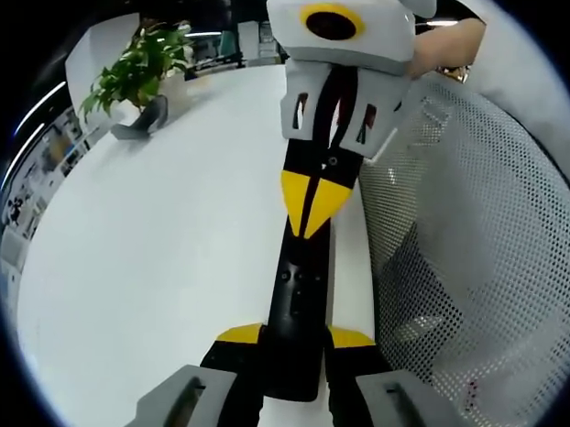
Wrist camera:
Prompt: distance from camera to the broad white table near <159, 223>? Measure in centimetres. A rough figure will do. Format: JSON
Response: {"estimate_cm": 19}

